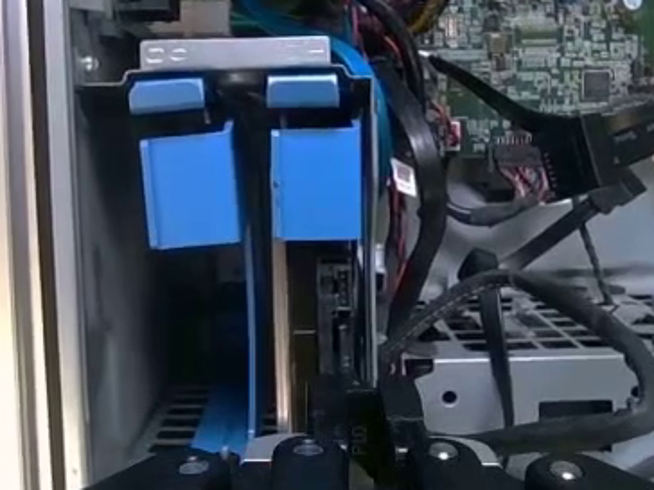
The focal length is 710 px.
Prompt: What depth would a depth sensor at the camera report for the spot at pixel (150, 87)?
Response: The spot at pixel (150, 87) sits about 15.6 centimetres away.

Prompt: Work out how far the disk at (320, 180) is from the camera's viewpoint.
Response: It's about 16.5 centimetres away.

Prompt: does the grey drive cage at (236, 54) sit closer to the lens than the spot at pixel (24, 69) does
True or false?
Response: True

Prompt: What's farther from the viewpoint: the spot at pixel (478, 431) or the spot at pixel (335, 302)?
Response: The spot at pixel (478, 431) is the more distant one.

